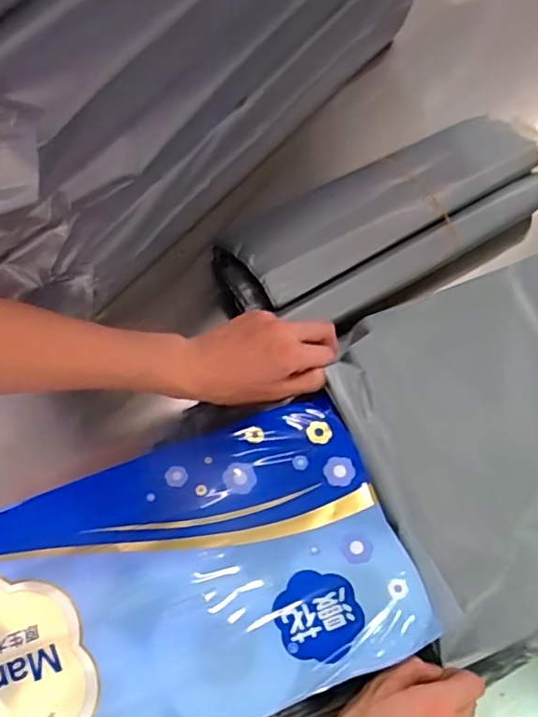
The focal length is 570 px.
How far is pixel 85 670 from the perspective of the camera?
0.36 m

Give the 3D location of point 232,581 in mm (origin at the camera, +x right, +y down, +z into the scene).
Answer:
(-27, 165, 402)

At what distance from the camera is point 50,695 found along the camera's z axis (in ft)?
1.16

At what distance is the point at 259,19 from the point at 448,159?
0.851 feet

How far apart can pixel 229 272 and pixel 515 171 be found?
326 millimetres

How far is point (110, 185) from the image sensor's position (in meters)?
0.47

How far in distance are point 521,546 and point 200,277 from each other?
47.5cm

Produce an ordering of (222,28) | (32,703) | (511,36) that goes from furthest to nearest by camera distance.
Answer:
1. (511,36)
2. (222,28)
3. (32,703)

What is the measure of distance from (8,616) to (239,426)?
0.736 ft

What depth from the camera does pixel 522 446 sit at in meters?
0.59

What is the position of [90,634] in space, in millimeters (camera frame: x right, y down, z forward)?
(-127, 198, 374)

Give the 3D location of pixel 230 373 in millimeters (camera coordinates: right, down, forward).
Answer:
(-32, 14, 460)

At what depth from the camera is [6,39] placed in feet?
1.03

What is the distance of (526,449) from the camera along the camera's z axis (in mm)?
592

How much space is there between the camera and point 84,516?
0.41 meters

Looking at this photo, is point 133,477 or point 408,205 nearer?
point 133,477

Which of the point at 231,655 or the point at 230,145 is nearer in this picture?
the point at 231,655

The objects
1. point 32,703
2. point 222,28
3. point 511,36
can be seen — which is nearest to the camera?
point 32,703

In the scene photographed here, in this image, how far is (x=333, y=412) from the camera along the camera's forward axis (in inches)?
18.57

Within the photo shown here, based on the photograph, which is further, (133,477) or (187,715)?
(133,477)

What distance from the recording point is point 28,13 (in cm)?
32.1

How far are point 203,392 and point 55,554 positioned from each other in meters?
0.17

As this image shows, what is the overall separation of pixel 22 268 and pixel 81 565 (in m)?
0.23
